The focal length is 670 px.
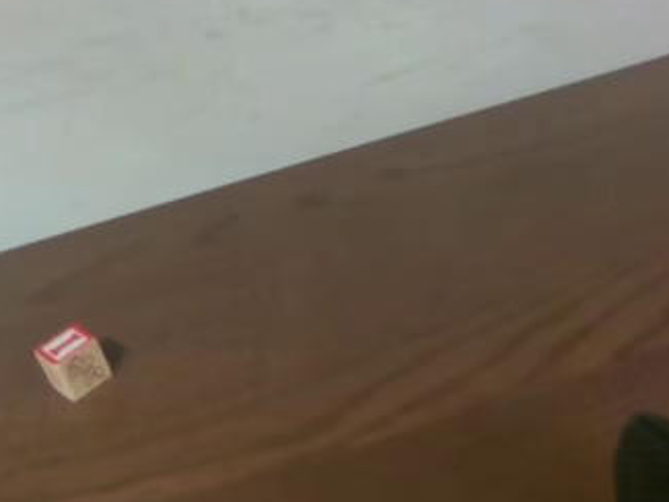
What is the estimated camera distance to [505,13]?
625 millimetres

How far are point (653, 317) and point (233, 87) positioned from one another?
396mm

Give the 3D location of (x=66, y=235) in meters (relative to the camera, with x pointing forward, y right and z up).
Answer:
(0.601, -0.248, 0.014)

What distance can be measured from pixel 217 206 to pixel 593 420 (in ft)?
1.209

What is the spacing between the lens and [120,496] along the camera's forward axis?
0.332 metres

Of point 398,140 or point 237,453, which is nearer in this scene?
point 237,453

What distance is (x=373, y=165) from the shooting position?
59.9 cm

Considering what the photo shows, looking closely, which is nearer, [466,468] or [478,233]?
[466,468]

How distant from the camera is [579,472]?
0.300m

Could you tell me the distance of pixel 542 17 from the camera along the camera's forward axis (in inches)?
24.99

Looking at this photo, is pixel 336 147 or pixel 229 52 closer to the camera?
pixel 229 52

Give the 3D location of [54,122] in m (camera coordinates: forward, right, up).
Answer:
(0.581, -0.253, 0.116)

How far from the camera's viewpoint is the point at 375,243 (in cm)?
48.7

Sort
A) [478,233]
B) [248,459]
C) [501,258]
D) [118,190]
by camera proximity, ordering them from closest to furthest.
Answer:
[248,459] < [501,258] < [478,233] < [118,190]

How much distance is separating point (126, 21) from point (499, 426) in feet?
1.464

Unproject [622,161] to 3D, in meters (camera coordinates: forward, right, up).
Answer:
(0.519, 0.216, 0.068)

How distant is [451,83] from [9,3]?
403 millimetres

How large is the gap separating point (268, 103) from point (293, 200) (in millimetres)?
107

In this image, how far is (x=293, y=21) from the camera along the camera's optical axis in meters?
0.588

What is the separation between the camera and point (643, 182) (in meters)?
0.488

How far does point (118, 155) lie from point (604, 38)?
0.478 metres

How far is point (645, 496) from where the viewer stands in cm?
9.1

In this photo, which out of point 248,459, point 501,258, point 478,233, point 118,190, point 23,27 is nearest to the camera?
point 248,459
